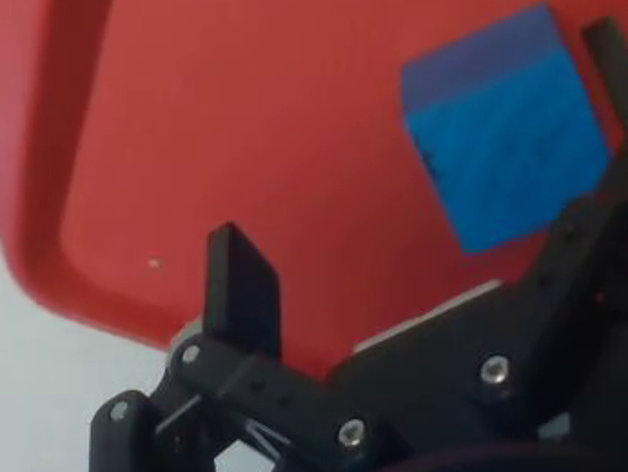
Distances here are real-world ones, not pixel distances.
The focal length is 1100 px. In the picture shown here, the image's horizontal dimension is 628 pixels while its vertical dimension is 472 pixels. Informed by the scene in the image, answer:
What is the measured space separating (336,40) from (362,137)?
0.033 meters

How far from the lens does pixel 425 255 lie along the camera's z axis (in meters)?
0.380

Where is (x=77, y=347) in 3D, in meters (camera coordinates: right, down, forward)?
(-0.092, 0.043, 0.423)

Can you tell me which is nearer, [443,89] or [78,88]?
[443,89]

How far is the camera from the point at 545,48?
300 mm

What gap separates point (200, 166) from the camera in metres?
0.373

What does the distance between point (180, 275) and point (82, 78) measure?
0.079m

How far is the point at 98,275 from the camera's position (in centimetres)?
39.8

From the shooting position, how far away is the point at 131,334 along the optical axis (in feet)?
1.307

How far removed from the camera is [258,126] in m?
0.363

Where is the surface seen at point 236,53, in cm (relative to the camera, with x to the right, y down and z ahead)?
(-2.4, -5.8, 35.2)

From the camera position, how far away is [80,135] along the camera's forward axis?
370 mm

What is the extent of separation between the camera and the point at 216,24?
348 millimetres

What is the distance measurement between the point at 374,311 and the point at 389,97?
0.265 feet

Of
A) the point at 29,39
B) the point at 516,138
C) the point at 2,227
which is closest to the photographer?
the point at 516,138

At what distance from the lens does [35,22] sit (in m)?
0.330

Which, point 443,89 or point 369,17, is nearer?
point 443,89

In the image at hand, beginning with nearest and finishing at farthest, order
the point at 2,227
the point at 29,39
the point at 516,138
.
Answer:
the point at 516,138 → the point at 29,39 → the point at 2,227

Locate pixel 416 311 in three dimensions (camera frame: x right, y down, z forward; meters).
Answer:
(0.036, 0.027, 0.390)

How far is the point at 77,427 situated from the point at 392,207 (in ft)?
0.540

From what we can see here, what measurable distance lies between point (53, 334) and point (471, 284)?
0.161 metres
